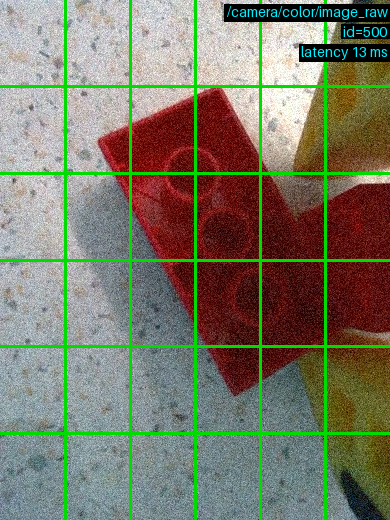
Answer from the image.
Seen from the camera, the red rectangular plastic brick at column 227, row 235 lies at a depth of 3.0 inches.
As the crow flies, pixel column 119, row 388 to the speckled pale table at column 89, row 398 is 0.3 inches.
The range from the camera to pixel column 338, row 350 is 2.9 inches.
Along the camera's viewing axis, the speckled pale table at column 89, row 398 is 3.4 inches out.
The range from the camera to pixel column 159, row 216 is 3.3 inches.
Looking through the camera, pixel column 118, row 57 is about 3.7 inches away.
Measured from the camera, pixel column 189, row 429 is 3.5 inches away.
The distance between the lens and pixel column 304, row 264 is 2.9 inches.
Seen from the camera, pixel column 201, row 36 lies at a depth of 3.9 inches.
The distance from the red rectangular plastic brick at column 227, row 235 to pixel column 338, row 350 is 1.5 inches.
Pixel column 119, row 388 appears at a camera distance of 3.4 inches.
